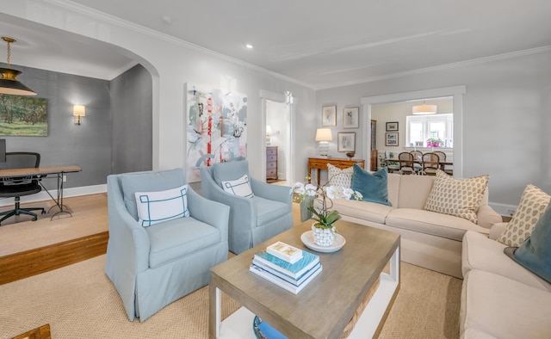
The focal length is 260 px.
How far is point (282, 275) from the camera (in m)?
1.336
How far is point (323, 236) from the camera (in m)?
1.694
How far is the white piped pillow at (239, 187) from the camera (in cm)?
304.1
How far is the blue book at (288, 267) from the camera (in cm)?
135.9
